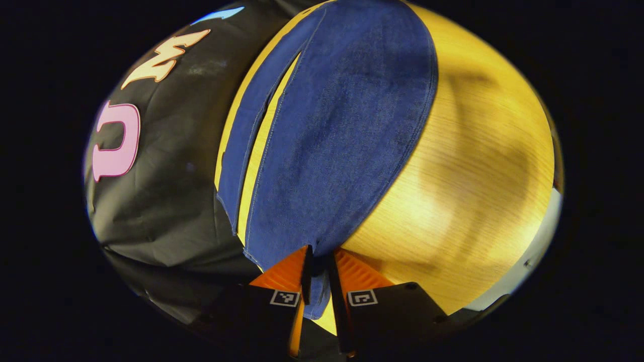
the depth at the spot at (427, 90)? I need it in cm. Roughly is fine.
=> about 7 centimeters
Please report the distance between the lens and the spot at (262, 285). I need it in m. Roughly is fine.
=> about 0.07 meters
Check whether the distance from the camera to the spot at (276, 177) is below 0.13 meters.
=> no
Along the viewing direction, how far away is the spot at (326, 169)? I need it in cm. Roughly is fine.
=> about 13 centimeters
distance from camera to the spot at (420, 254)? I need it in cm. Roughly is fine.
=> about 8 centimeters
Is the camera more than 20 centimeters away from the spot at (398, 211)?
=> no
